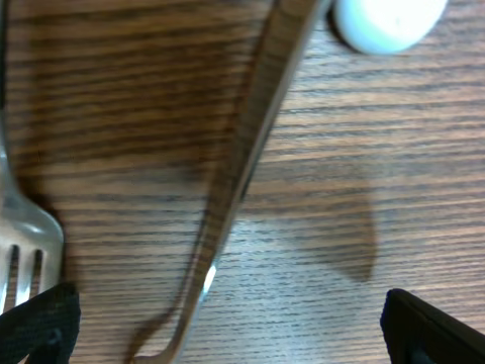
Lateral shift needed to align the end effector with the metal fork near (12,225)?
59 mm to the left.
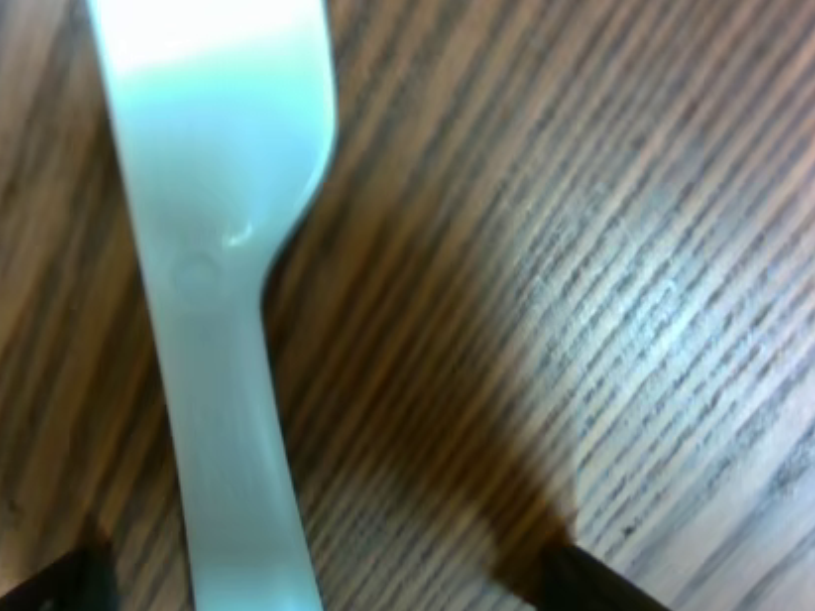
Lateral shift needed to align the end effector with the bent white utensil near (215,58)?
10 mm to the left.
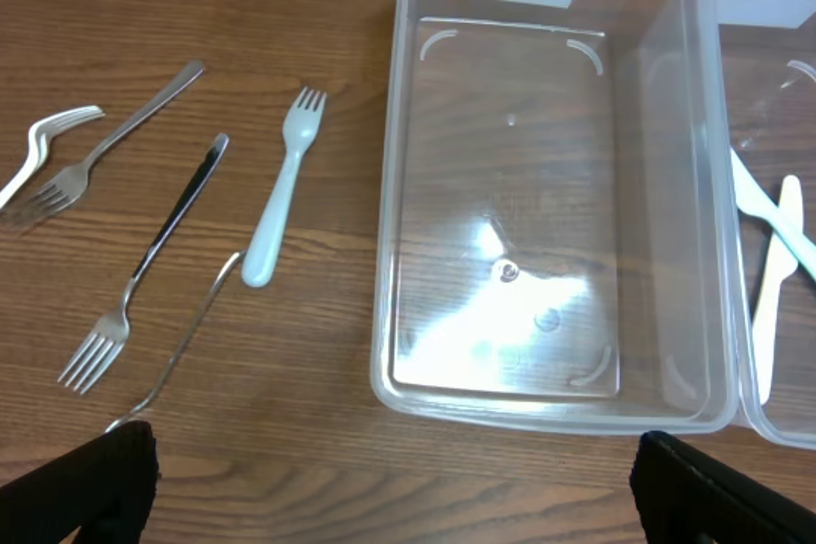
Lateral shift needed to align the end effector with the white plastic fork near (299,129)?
74 mm to the left.
